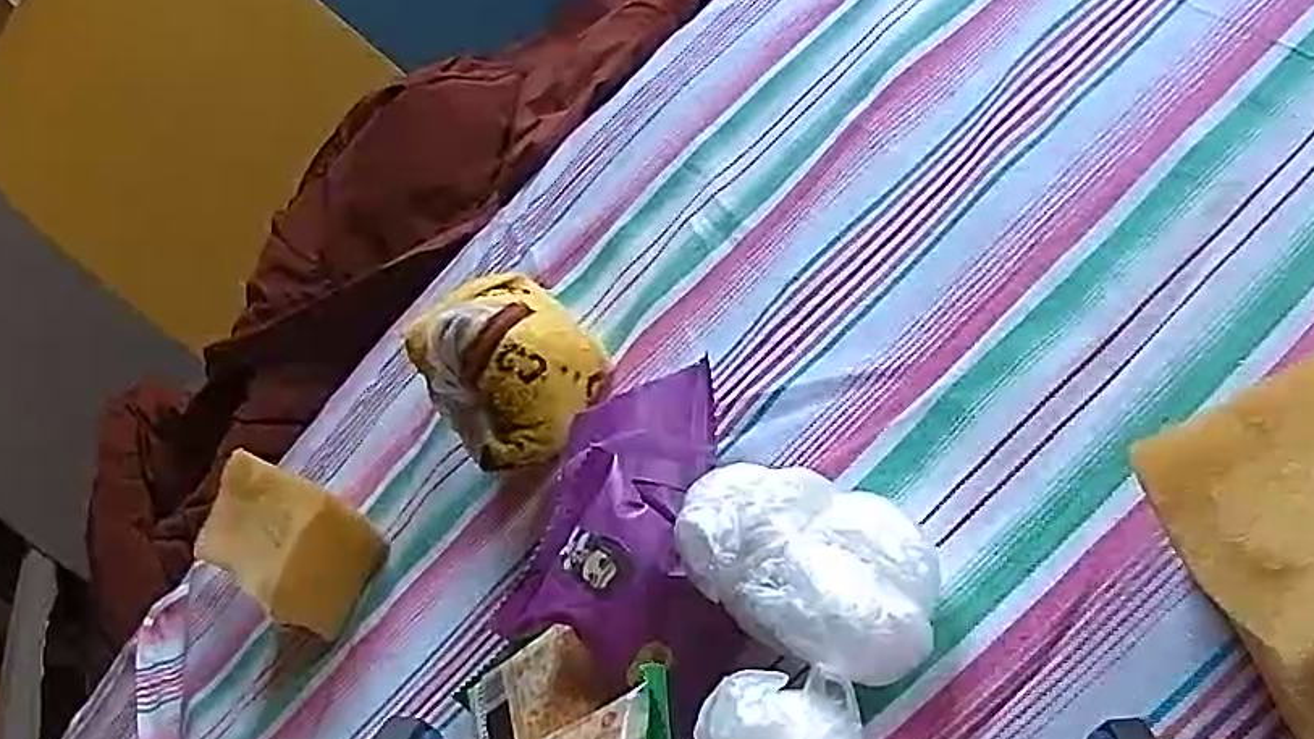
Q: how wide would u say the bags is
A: The bags: about 40 millimetres.
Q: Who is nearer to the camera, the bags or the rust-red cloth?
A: the bags
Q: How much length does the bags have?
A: Looks like 66 millimetres.
